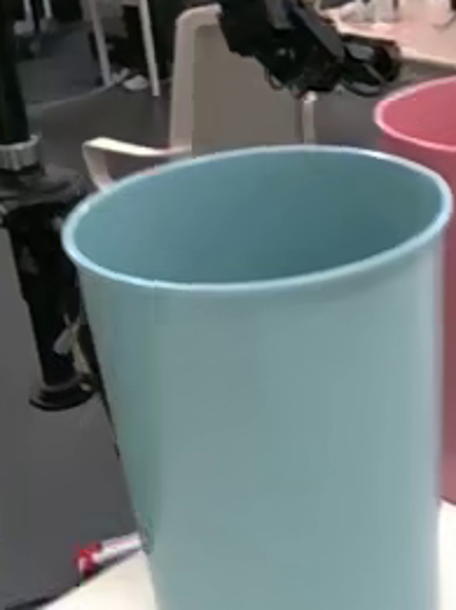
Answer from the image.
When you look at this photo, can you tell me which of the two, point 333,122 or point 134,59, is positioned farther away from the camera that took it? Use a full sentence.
In terms of distance to the camera, between point 333,122 and point 134,59 the larger belongs to point 134,59.

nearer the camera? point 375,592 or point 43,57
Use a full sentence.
Depth-wise, of point 375,592 and point 43,57, the nearer is point 375,592.

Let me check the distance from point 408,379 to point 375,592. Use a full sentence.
Measured in 3D, the distance from point 408,379 to point 375,592 is 0.11m.

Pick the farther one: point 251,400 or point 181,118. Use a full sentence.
Checking point 251,400 against point 181,118, the farther from the camera turns out to be point 181,118.

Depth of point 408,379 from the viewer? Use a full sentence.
From where the picture was taken, point 408,379 is about 0.36m away.

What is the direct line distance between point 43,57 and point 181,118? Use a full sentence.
The vector from point 43,57 to point 181,118 has a length of 4.74m.

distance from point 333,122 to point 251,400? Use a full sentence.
The Euclidean distance from point 333,122 to point 251,400 measures 4.24m.

